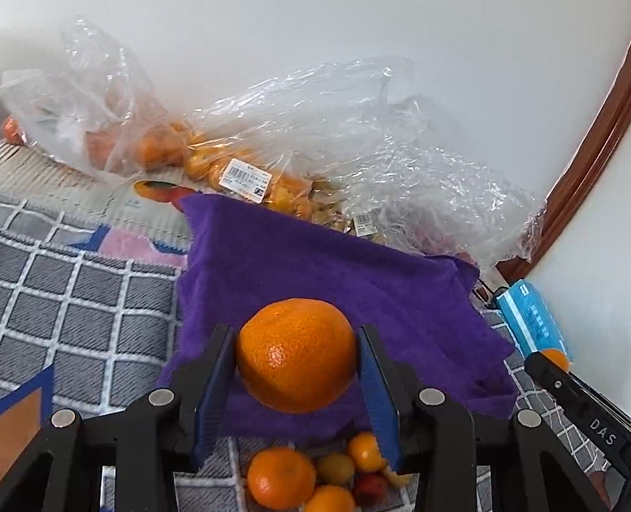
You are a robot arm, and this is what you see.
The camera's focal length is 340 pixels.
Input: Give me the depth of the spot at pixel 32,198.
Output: 23 cm
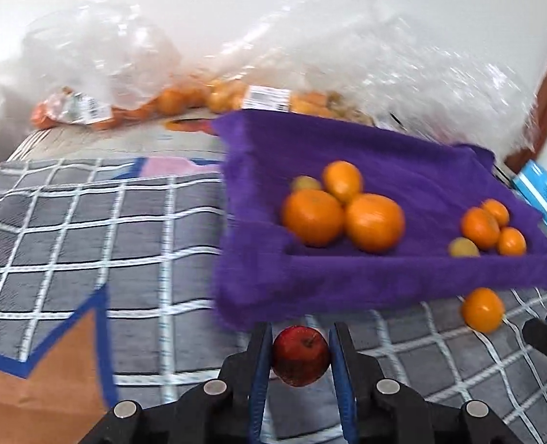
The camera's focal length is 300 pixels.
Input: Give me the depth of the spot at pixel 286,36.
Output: 34 cm
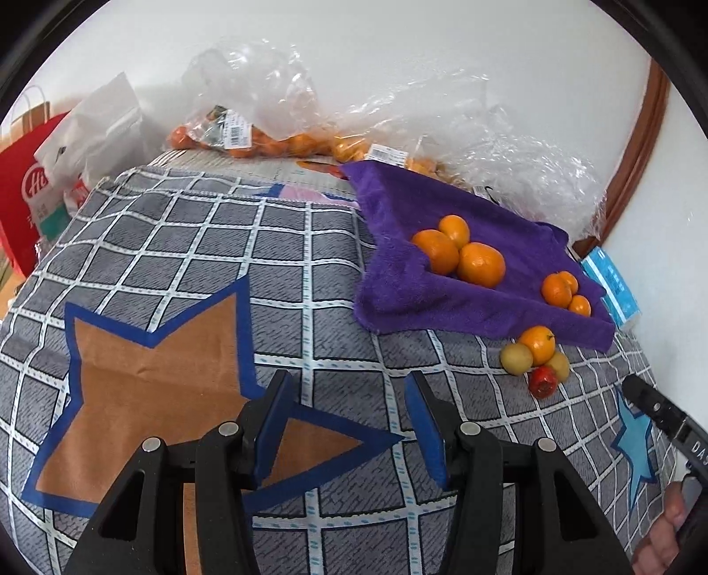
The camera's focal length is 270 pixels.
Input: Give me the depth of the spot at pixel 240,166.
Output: 27 cm
